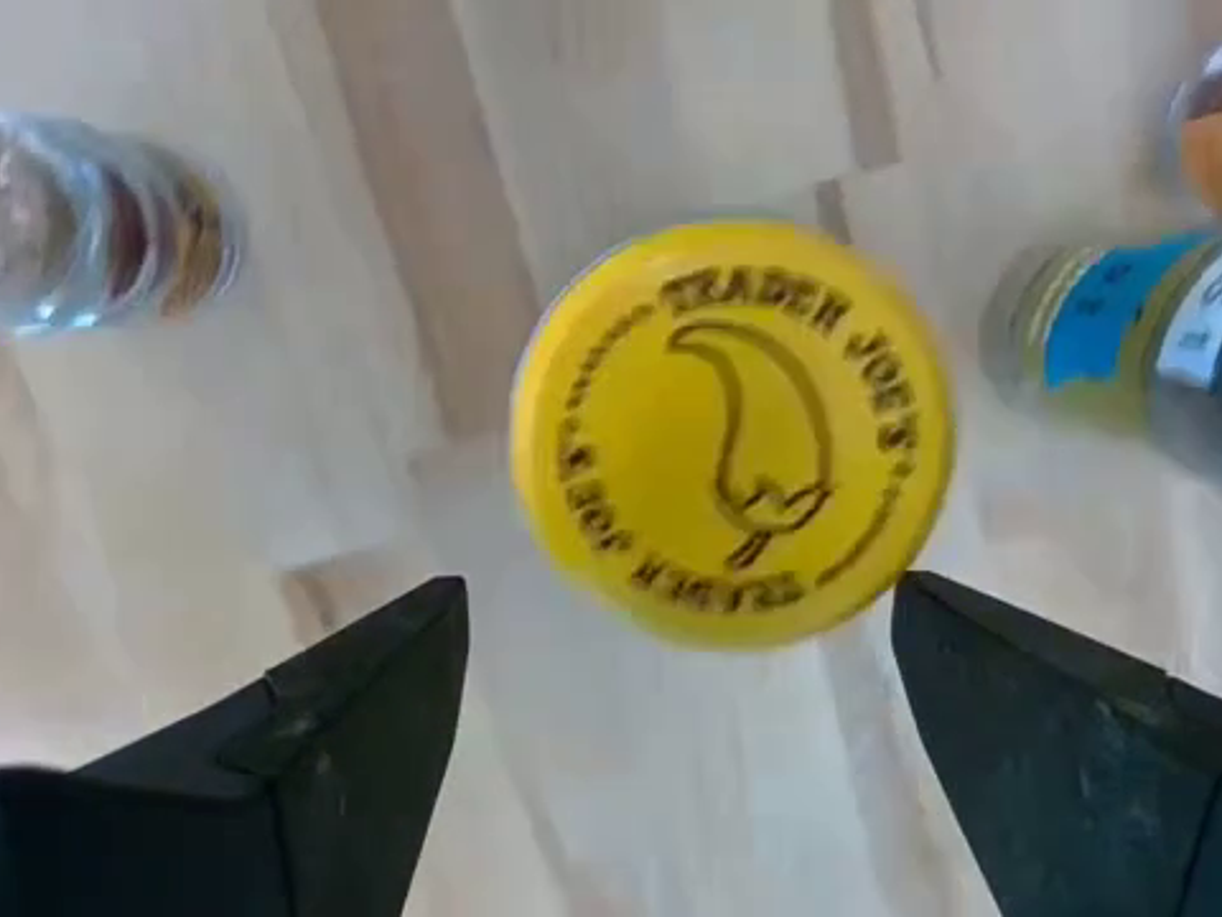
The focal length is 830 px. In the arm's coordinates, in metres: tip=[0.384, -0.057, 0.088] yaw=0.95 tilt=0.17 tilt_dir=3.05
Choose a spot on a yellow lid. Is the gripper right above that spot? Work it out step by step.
Yellow lid: at (734, 419)
Going straight down, the gripper lands at: (671, 609)
Error right in the image ≈ 0.007 m
Error up in the image ≈ 0.027 m
Image right, in the arm's axes = (cos(yaw), sin(yaw)) = (cos(0.95), sin(0.95)) = (0.582, 0.813)
Image up, in the arm's axes = (-sin(yaw), cos(yaw)) = (-0.813, 0.582)
Move = error right * image right + error up * image up = 0.007 * (0.582, 0.813) + 0.027 * (-0.813, 0.582) = (-0.018, 0.021) m
New position = tip + move = (0.384, -0.057) + (-0.018, 0.021) = (0.366, -0.036) m
Length of the move = sqrt((-0.018)^2 + 0.021^2) = 0.028 m
Lined up (within 0.02 m)? 0.028 >= 0.02, so no
